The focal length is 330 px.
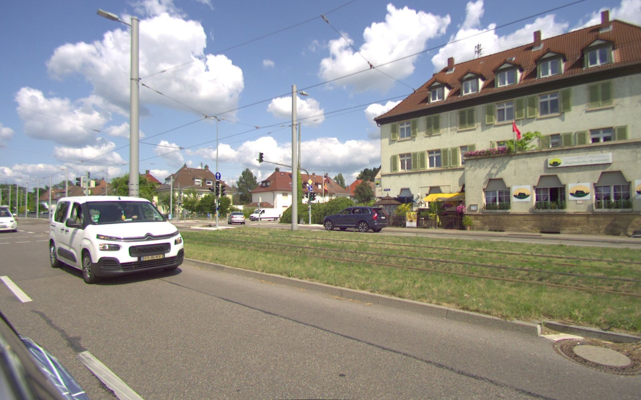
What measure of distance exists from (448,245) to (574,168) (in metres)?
13.1

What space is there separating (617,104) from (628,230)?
29.4ft

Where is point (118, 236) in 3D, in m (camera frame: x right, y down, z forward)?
(-4.09, 0.76, 6.92)

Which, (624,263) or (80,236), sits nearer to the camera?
(80,236)

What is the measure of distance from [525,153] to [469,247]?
13.2m

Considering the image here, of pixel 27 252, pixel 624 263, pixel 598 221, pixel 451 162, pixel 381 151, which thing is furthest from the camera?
pixel 381 151

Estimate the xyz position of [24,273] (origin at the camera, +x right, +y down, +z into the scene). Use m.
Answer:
(-6.51, 1.63, 7.45)

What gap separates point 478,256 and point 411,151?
23.1 metres

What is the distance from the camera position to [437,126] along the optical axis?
96.7 feet

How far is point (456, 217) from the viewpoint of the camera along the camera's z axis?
2719 cm

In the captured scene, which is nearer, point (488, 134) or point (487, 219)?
point (487, 219)

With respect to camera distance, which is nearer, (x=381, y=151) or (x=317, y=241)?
(x=317, y=241)

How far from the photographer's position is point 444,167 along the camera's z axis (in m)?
28.8

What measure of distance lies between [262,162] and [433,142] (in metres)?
15.2

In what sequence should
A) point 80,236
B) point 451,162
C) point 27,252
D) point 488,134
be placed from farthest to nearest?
point 451,162 → point 488,134 → point 27,252 → point 80,236

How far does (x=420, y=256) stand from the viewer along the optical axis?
938 cm

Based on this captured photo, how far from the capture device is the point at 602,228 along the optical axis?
1859 cm

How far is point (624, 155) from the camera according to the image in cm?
1805

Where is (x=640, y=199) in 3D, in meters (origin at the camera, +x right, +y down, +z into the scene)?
(17.20, 0.05, 17.64)

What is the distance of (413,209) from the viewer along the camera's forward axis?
2608 cm

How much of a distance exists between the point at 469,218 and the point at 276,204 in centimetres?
5390

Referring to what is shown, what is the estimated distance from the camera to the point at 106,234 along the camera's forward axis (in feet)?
22.1

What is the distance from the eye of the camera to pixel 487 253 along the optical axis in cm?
1014
